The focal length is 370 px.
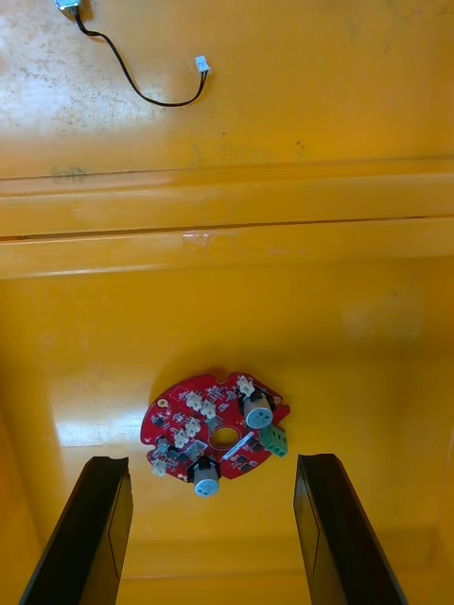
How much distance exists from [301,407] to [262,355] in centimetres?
4.6

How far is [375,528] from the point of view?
278 millimetres

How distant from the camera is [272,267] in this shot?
20.8 cm

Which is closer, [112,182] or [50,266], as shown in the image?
[50,266]

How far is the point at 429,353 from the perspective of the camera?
226 mm

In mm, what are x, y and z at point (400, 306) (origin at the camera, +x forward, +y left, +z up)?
(216, -107, -8)

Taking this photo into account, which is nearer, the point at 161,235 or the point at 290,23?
the point at 161,235

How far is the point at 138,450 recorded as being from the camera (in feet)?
0.826

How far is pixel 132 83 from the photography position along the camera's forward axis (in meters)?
0.178

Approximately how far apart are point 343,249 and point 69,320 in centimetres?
16.0

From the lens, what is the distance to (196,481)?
0.233 metres

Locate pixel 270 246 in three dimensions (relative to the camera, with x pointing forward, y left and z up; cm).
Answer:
(13.8, -2.0, 1.7)

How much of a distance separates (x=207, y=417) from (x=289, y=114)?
175mm

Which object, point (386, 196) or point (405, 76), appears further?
point (405, 76)

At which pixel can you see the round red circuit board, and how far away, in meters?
[215, 430], 0.232 meters

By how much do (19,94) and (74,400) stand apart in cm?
17.6

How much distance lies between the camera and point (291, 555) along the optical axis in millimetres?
287

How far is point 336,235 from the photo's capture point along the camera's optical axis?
136 mm
